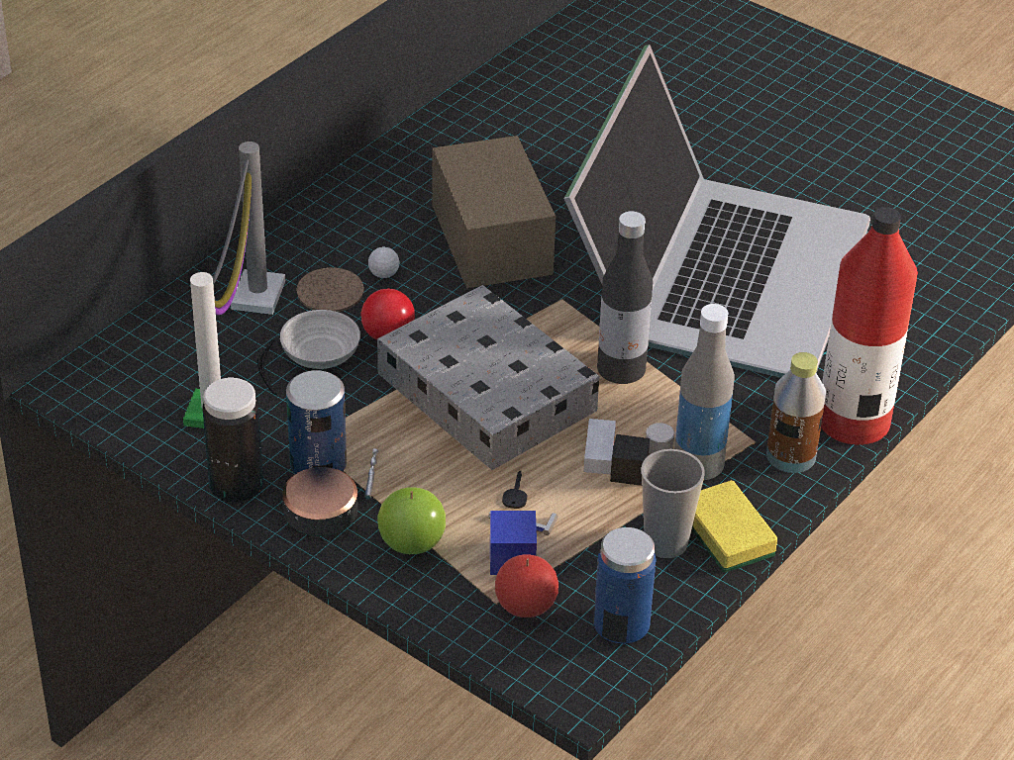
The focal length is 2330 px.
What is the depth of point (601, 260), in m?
2.838
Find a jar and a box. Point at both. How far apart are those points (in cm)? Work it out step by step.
Jar: pixel (624, 585), depth ~ 245.7 cm
Box: pixel (487, 376), depth ~ 275.6 cm
Offset in the image plane ~ 26.5 cm
Depth offset = 275.6 - 245.7 = 29.9 cm
Straight-line distance = sqrt(offset in the image plane**2 + depth offset**2) = sqrt(26.5**2 + 29.9**2) = 40.0 cm
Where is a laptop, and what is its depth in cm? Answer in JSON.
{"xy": [709, 236], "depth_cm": 304.4}
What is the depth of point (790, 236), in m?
3.048
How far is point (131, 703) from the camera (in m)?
3.298
